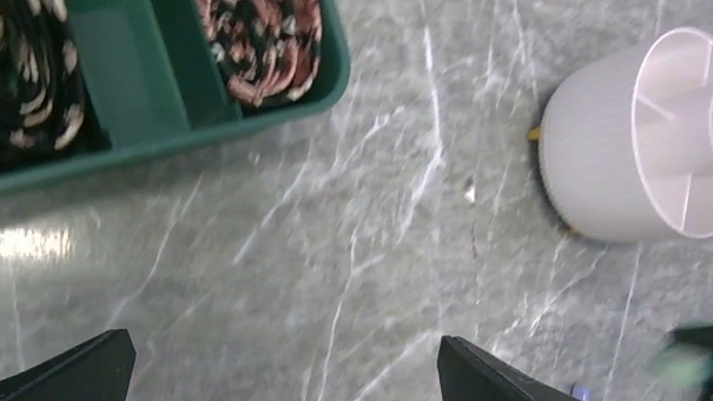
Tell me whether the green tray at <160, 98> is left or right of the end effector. left
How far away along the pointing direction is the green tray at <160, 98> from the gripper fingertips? 0.195 meters
